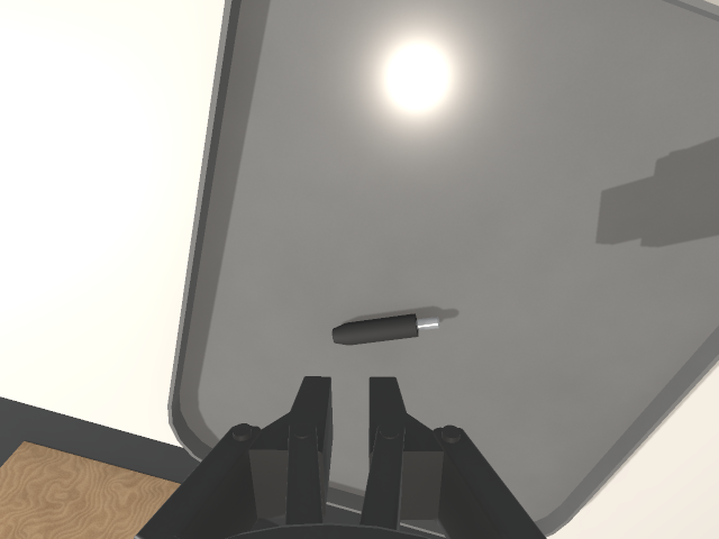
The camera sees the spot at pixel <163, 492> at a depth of 148.5 centimetres.
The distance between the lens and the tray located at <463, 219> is 20.5 centimetres.
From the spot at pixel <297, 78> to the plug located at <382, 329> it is 11.7 centimetres.
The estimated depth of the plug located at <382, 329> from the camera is 22.5 centimetres.
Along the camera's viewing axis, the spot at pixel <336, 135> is 19.2 centimetres out.
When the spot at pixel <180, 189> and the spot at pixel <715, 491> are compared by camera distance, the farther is the spot at pixel <715, 491>.
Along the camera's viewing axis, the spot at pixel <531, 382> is 24.5 centimetres out.
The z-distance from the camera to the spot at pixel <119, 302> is 24.9 centimetres.
